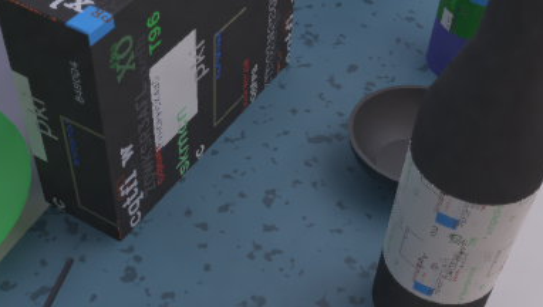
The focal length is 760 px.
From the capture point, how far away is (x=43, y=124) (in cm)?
40.3

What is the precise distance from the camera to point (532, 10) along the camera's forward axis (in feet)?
0.894

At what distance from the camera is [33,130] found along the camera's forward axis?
0.413 meters

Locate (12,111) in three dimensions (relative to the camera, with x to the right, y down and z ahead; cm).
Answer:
(-17.8, -2.9, 51.6)

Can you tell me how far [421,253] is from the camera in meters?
0.359

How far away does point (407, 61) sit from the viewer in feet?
1.884

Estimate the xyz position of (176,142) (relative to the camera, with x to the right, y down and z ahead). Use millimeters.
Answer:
(-57, -6, 454)

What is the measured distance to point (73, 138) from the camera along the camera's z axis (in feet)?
1.299

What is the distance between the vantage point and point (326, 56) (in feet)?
1.884

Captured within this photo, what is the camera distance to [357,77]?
0.559 meters

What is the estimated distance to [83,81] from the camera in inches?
14.13
